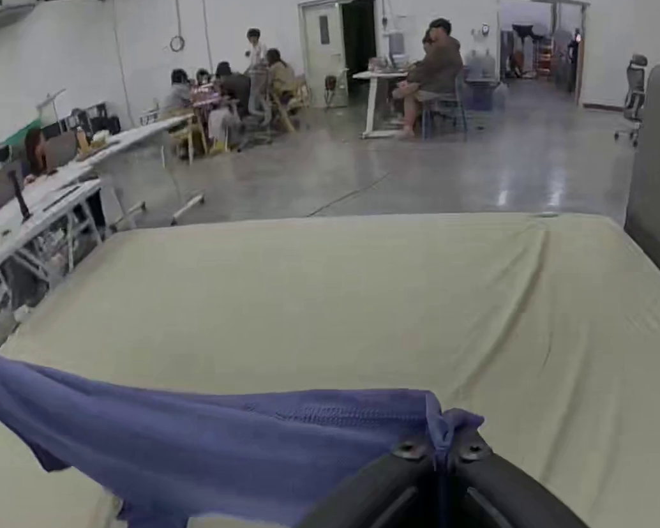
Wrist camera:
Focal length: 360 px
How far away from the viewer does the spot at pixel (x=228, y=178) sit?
11.7 feet
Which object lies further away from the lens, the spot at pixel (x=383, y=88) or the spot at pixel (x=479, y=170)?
The spot at pixel (x=383, y=88)
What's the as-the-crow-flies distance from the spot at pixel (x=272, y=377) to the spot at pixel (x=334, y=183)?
8.0 feet
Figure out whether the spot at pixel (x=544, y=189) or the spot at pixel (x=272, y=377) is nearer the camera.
The spot at pixel (x=272, y=377)
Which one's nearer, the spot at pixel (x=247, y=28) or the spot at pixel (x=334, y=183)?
The spot at pixel (x=334, y=183)
